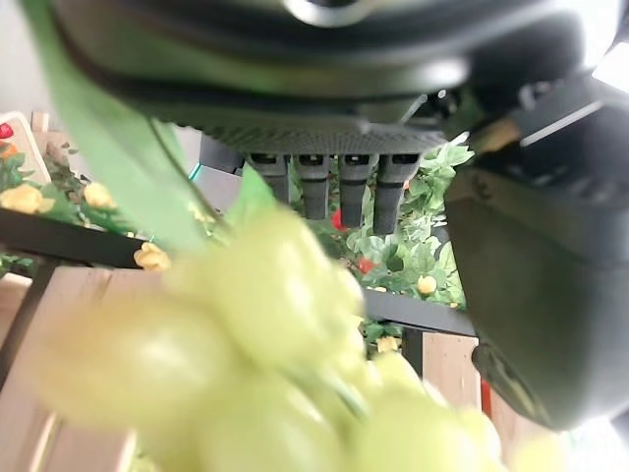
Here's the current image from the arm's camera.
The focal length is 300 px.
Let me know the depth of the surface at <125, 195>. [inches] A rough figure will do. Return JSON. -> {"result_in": 4}
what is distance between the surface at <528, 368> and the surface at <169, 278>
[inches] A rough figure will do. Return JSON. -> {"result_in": 4}
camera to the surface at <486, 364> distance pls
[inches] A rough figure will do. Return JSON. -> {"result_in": 4}
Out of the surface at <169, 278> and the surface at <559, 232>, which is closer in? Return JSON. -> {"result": "surface at <559, 232>"}
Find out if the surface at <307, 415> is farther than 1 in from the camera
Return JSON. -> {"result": true}
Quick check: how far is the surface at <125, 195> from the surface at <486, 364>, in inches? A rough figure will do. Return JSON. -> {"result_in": 5}
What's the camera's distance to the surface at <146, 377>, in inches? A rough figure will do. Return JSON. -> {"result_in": 3}
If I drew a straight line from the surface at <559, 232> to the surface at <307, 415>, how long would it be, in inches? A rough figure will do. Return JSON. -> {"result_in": 3}
